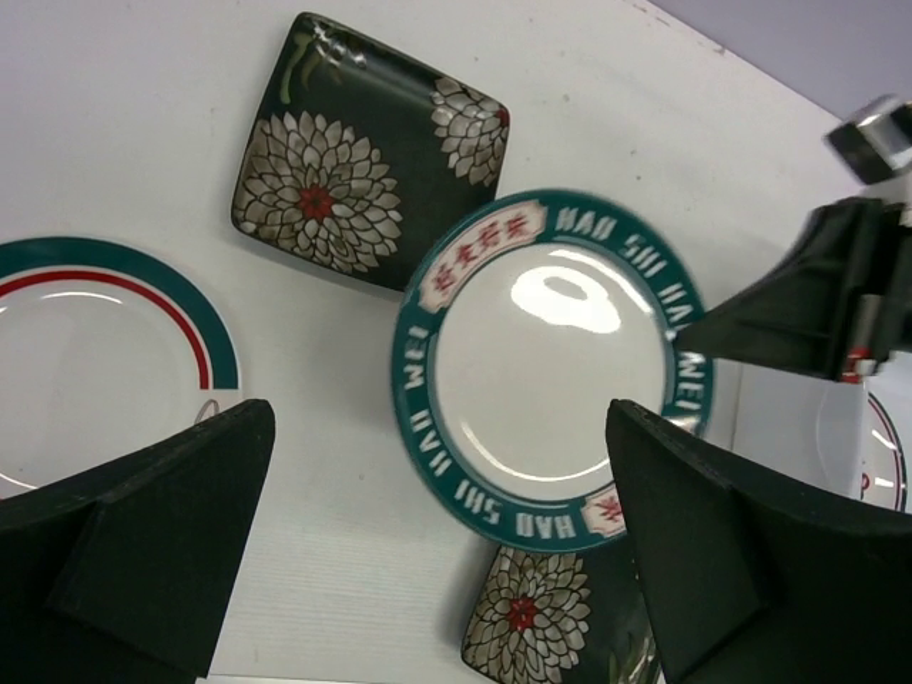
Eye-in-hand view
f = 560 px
1. Please report the left/right offset of the black plate at (375, 150) from the gripper. Use metres. Answer in JSON. Count left as positive.
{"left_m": 0.062}
2. Depth of the black plate at (375, 150) from the viewer? Use metres. Answer in JSON.
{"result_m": 0.446}
